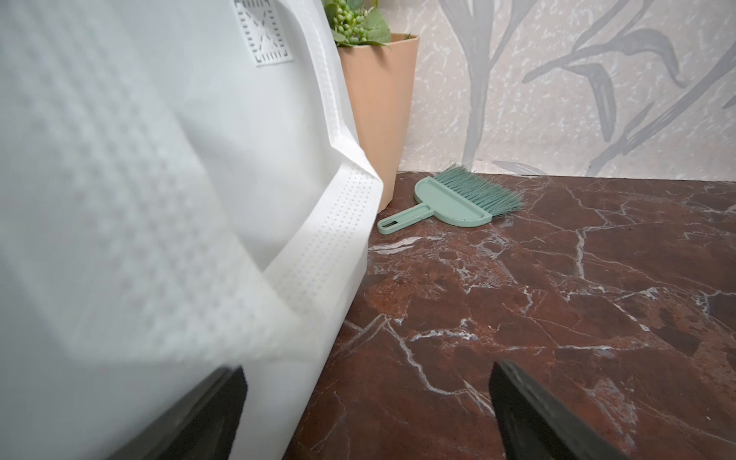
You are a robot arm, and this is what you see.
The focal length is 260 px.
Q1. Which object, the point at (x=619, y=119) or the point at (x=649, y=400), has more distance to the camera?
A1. It's the point at (x=619, y=119).

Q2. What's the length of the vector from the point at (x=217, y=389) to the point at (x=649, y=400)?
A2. Roughly 0.268 m in a straight line.

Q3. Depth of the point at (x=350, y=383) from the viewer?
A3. About 0.193 m from the camera.

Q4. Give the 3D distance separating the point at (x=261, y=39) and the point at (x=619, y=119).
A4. About 0.516 m.

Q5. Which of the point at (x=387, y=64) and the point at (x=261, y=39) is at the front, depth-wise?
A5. The point at (x=261, y=39), I think.

